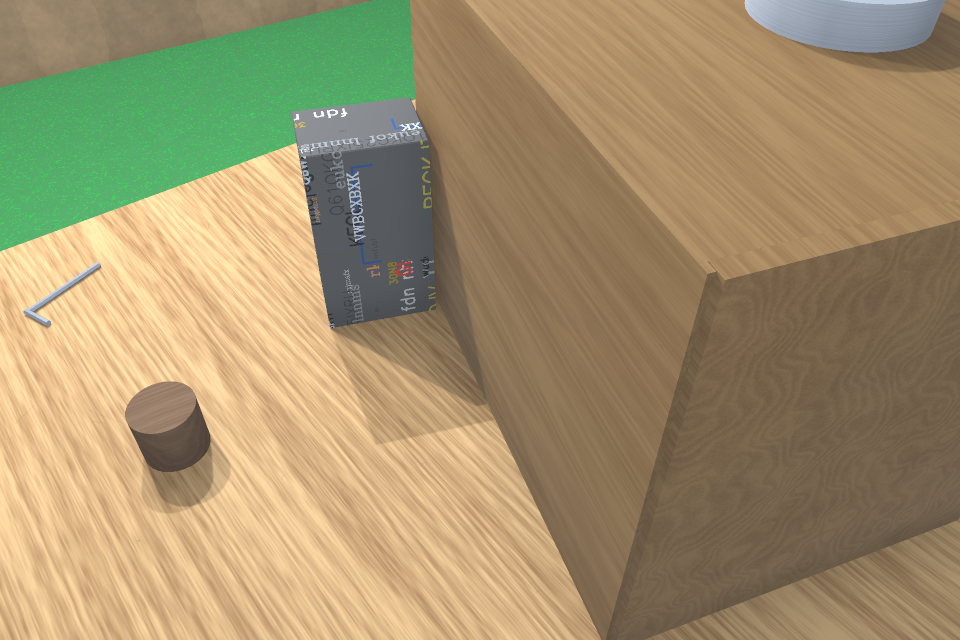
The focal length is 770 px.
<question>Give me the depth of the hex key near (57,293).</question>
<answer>About 685 mm.</answer>
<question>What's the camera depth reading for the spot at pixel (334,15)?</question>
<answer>About 3307 mm.</answer>
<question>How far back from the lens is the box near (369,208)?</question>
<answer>About 588 mm.</answer>
